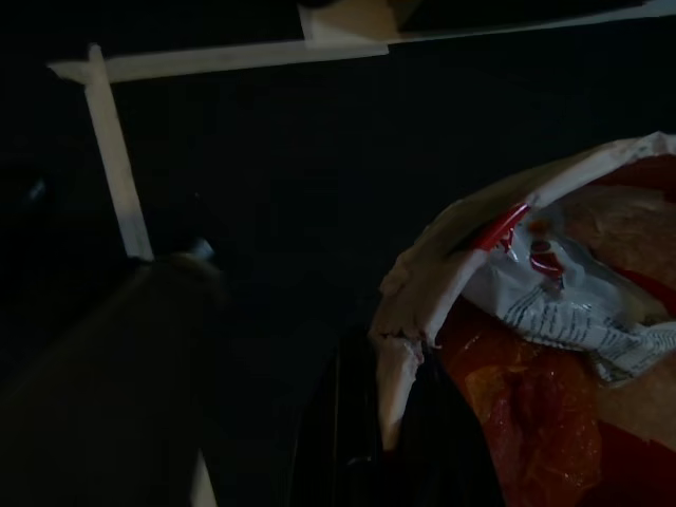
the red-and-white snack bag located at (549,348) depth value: 5.3 in
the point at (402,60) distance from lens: 28.0 in
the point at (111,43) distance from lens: 24.3 in
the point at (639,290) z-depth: 5.3 in
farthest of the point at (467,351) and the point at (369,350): the point at (467,351)
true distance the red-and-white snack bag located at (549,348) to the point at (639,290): 1.3 in
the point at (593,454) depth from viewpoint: 5.3 in
